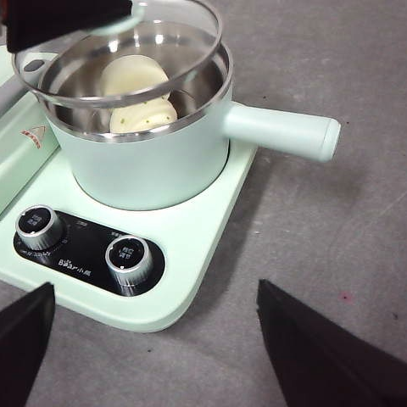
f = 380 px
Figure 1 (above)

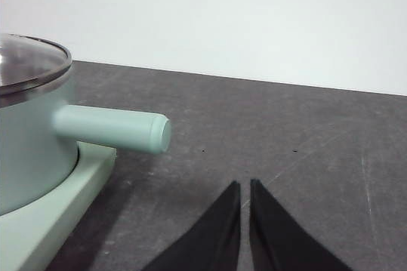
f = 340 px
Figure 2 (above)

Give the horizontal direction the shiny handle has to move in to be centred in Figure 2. right
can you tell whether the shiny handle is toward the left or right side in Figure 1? right
